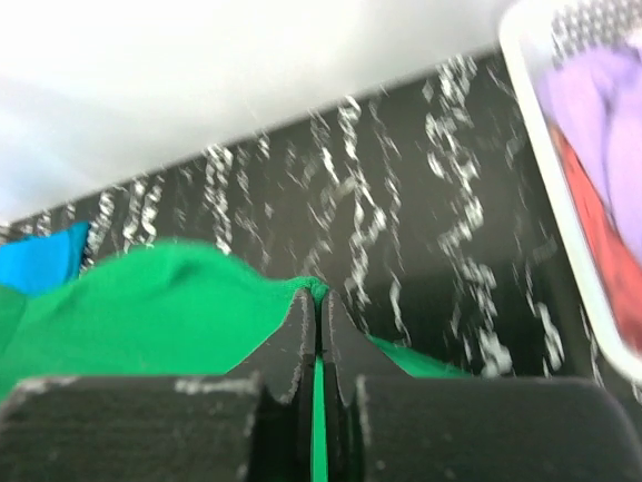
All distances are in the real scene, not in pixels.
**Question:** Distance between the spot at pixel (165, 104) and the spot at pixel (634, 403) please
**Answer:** approx. 604mm

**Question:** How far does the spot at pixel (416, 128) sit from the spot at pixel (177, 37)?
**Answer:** approx. 292mm

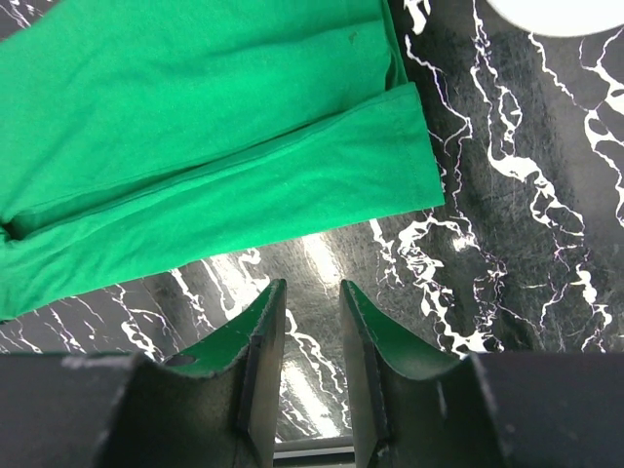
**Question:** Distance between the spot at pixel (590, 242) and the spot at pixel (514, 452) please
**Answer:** approx. 286mm

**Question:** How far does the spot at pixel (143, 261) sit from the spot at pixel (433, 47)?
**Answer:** approx. 288mm

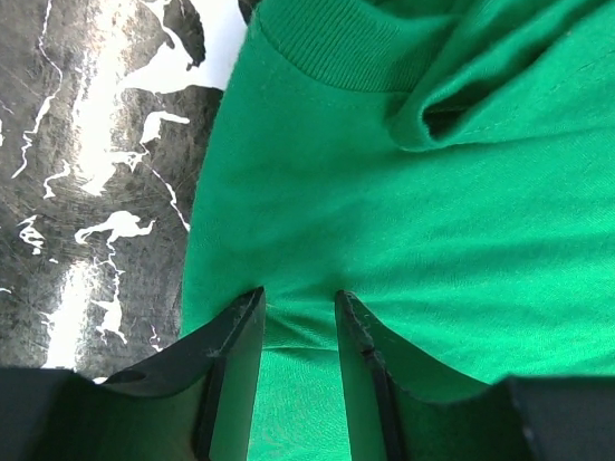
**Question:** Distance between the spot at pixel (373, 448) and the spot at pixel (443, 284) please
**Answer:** approx. 81mm

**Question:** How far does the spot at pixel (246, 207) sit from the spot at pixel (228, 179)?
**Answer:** approx. 10mm

